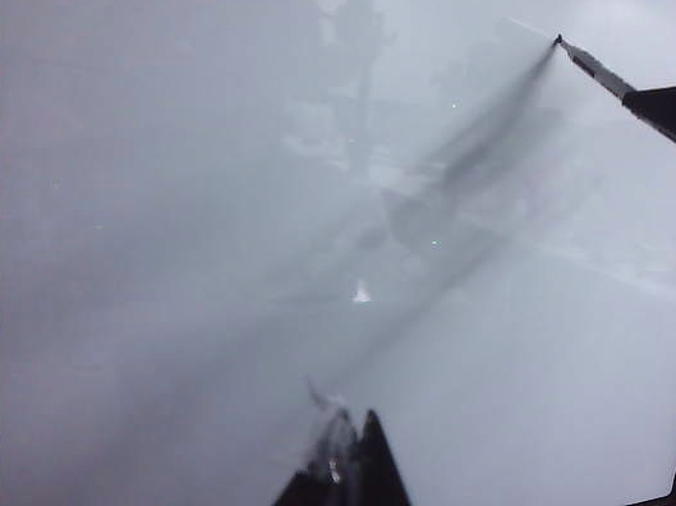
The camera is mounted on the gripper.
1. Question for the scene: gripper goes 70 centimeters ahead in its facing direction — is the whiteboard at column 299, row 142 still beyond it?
no
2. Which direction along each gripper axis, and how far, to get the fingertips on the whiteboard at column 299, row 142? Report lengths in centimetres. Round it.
8 centimeters left, 10 centimeters down and 35 centimeters forward
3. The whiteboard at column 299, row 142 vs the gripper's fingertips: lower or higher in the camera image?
higher
